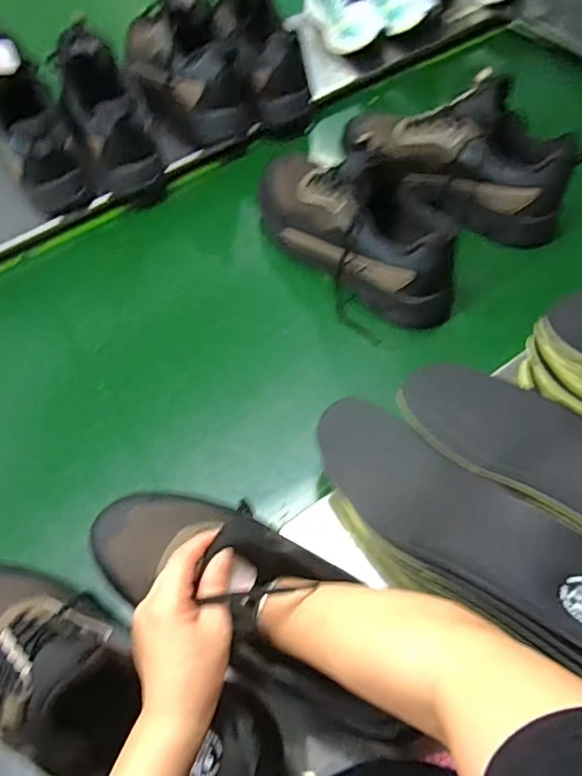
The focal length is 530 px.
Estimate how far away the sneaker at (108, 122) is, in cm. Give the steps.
Edge pixels: (65, 29), (147, 205)
Actual span across the view ≈ 27.2 cm
Apparent span = √((147 − 65)² + (205 − 29)²) = 194 px
Depth = focal length × actual span ÷ apparent span = 530 × 27.2 ÷ 194 = 74.3 cm
